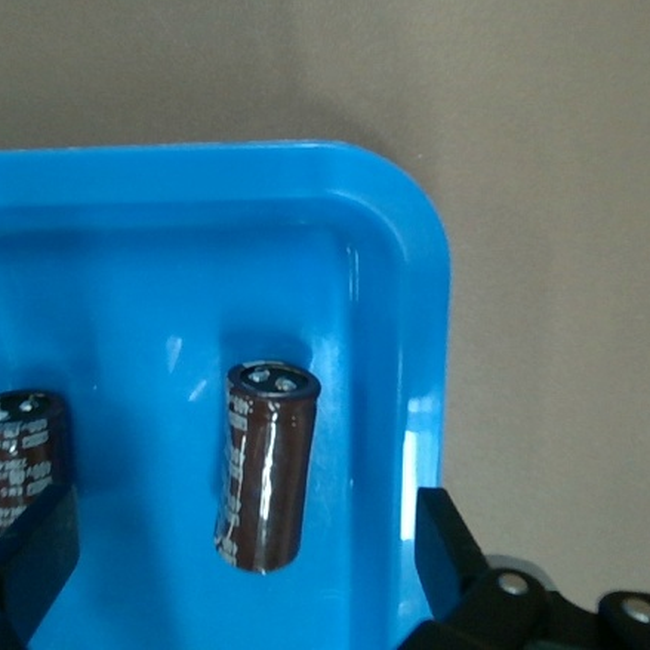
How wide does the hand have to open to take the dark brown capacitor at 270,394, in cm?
It's about 2.5 cm across.
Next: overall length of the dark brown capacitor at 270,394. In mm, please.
I'd say 66 mm.
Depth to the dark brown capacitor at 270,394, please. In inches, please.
Roughly 6.5 in.
